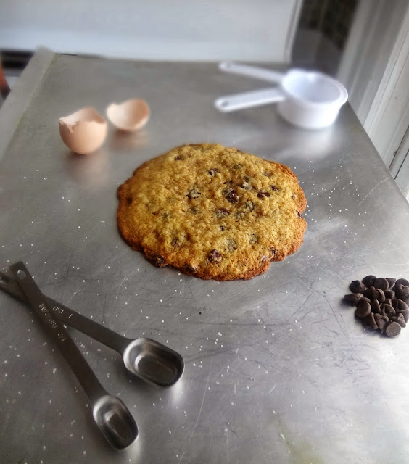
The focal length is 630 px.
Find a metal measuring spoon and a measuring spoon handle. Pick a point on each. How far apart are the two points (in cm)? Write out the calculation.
Metal measuring spoon: at (96, 392), depth ≈ 36.5 cm
Measuring spoon handle: at (58, 333), depth ≈ 38.8 cm
Offset in the image plane ≈ 4.0 cm
Depth offset = 38.8 - 36.5 = 2.3 cm
Straight-line distance = sqrt(offset in the image plane^2 + depth offset^2) = sqrt(4.0^2 + 2.3^2) = 4.6 cm
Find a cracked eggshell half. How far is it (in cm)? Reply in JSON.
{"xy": [83, 130], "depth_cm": 47.6}
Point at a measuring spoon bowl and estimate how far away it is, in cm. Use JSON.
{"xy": [153, 362], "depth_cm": 38.7}
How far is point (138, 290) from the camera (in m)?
0.418
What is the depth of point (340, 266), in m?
0.439
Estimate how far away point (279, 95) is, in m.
0.551
